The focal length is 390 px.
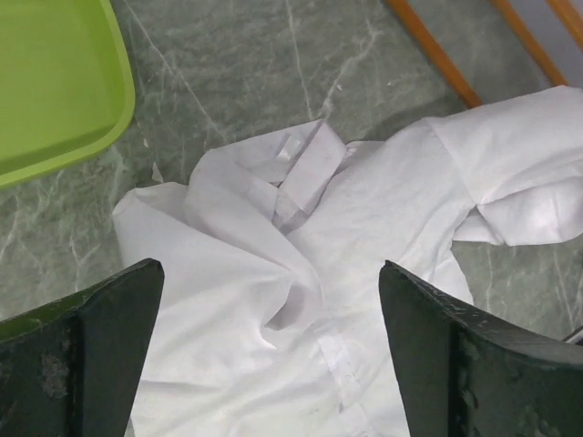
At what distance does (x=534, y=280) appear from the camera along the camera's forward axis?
1.863ft

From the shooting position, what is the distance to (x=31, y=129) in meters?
0.400

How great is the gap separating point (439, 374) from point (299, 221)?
36.1cm

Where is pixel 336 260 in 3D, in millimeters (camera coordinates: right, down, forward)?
(51, 48, 447)

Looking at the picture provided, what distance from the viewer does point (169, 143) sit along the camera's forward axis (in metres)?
0.443

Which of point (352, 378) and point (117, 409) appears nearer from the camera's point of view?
point (117, 409)

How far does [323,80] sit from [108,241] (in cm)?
33.0

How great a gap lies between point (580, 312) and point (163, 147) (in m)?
0.632

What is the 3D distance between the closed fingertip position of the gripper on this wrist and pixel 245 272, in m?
0.240

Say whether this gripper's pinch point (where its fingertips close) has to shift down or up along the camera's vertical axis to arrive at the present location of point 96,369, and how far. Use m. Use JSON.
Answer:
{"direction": "down", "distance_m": 0.019}

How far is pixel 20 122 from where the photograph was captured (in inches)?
15.65

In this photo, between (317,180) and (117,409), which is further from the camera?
(317,180)

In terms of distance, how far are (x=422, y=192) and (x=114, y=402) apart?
1.308 ft

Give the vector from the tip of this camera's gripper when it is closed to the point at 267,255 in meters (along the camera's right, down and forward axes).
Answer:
(-0.015, 0.018, 0.236)

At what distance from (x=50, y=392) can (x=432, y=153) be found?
0.438 meters

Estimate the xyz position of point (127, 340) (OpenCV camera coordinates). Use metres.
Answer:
(-0.049, 0.037, 0.116)

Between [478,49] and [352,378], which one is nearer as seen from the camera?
[352,378]

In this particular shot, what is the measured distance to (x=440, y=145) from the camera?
0.444m

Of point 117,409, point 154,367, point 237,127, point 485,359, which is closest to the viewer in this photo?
point 485,359

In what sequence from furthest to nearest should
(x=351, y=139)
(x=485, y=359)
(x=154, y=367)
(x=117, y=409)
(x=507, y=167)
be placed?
(x=351, y=139)
(x=507, y=167)
(x=154, y=367)
(x=117, y=409)
(x=485, y=359)

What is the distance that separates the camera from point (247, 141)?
46.6cm

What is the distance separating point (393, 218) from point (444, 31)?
1.126 ft

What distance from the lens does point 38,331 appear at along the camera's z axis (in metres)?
0.078

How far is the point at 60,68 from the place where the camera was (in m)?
0.418

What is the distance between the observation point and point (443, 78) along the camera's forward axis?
577mm

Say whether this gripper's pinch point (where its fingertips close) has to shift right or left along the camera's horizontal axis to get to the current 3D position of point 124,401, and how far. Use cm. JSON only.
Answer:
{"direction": "left", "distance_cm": 4.1}

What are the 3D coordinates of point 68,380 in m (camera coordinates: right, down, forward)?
(-0.049, 0.035, 0.084)
